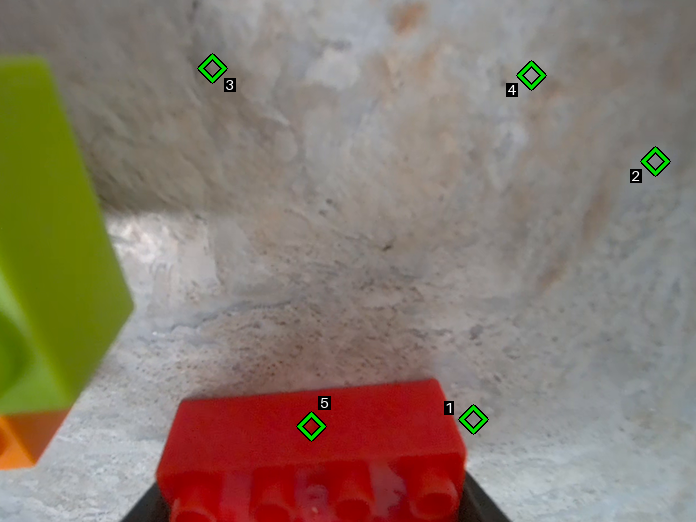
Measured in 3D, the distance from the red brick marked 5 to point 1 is 45 mm.
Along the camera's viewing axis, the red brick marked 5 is 80 mm out.
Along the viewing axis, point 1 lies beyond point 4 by 35 mm.
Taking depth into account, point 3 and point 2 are 80 mm apart.
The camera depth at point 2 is 75 mm.
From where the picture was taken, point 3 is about 59 mm away.
